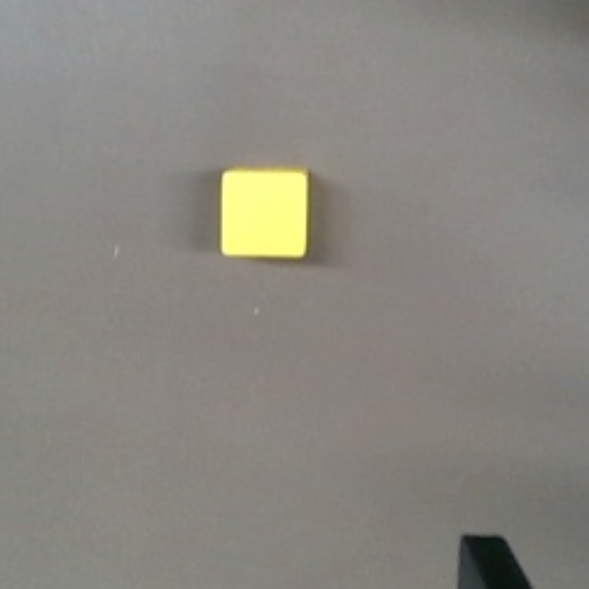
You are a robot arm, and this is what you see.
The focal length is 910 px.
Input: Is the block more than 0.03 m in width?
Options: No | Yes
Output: Yes
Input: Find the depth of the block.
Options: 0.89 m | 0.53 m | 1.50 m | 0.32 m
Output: 0.53 m
